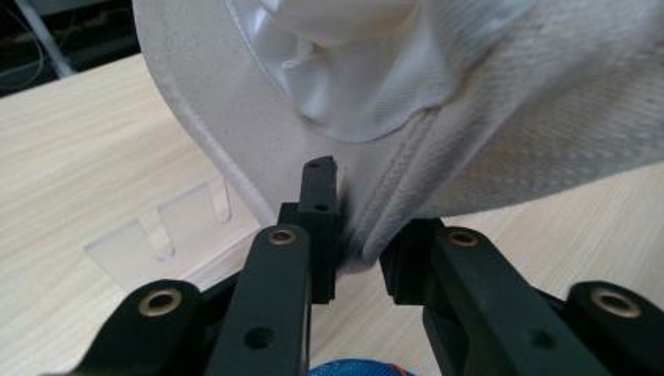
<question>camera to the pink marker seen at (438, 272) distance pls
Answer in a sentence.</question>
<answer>I can't see the pink marker here.</answer>
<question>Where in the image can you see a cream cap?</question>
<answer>(470, 148)</answer>
